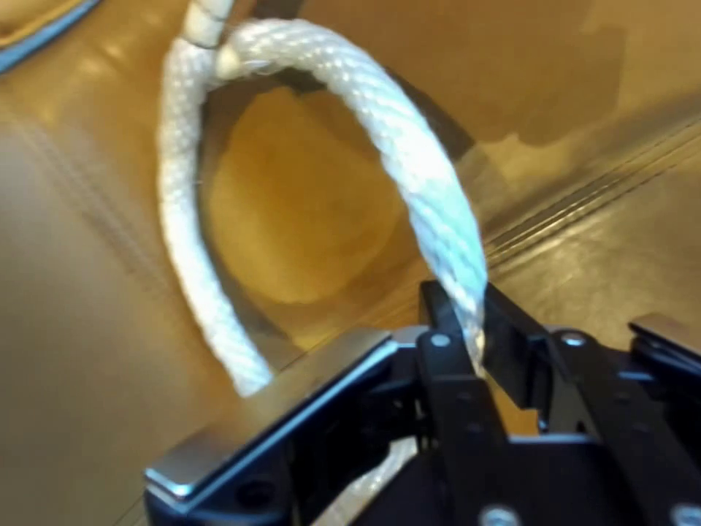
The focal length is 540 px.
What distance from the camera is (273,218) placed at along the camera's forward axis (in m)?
0.287

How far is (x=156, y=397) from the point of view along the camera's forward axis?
0.280 m

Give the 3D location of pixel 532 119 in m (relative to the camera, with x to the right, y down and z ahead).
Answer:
(0.084, -0.066, 0.242)

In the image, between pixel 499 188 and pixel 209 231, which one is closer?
pixel 499 188

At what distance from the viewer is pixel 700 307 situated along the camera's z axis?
0.242 m

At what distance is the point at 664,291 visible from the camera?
9.65 inches

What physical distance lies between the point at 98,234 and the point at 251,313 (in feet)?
0.289

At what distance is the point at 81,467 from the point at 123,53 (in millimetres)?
198

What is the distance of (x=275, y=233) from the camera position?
0.947 ft

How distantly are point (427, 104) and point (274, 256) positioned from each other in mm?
113

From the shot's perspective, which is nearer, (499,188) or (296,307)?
(499,188)

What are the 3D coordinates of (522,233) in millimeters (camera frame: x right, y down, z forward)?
(84, -14, 257)

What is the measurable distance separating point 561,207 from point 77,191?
238 mm

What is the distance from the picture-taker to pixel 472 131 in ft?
0.823

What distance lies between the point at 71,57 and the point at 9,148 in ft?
0.180

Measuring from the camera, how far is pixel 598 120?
0.771ft

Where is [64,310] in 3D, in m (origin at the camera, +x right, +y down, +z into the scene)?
(-0.134, 0.022, 0.258)

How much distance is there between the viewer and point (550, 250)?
255 millimetres

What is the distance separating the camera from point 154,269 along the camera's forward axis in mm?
289

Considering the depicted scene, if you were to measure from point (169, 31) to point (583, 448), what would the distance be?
0.863ft

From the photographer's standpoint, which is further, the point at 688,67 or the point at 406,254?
the point at 406,254
